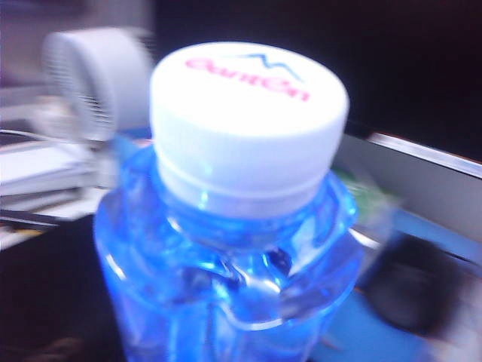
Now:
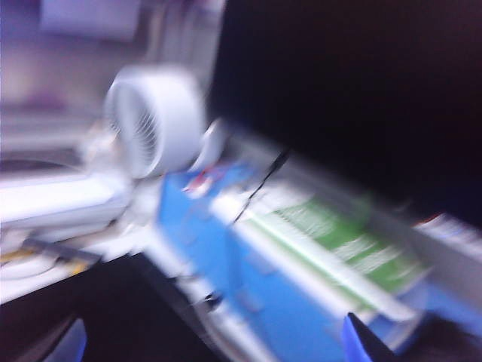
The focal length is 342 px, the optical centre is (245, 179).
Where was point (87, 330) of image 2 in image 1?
on the gripper
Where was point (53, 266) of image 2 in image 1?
[10, 233]
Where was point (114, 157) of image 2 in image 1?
[72, 122]
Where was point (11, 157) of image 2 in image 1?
out of view
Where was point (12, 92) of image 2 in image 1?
out of view
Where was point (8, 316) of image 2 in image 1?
out of view
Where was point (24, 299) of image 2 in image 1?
out of view
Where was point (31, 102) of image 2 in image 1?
out of view
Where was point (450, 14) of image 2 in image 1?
out of view
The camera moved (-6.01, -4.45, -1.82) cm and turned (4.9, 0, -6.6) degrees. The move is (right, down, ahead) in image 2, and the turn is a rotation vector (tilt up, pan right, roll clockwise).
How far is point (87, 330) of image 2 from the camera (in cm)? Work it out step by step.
In image 1: it moves with the camera, so can't triangulate
Estimated depth: about 9.1 cm
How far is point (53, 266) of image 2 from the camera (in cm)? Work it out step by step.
In image 1: (10, 233)
Lens distortion: small
Without the rotation = (10, 233) rotated by (-4.9, 0, 6.6) degrees = (0, 235)
Parallax in x = 0 - 53 = -53 px
Pixels from centre = 0 - 245 = -245 px
Depth = (focal length * move right - pixels from centre * move ahead) / parallax = (342 * (-6.01) - (-245) * (-1.82)) / (-53) = (-2055.42 - 445.9) / (-53) = -2501.32 / (-53) = 47.2 cm
